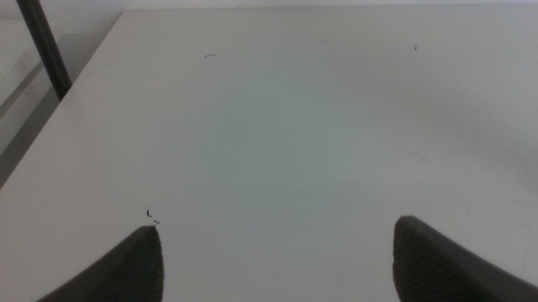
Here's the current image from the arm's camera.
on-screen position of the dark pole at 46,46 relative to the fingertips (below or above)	above
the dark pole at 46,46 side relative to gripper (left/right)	left
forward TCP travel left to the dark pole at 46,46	0.299 meters
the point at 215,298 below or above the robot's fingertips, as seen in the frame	below
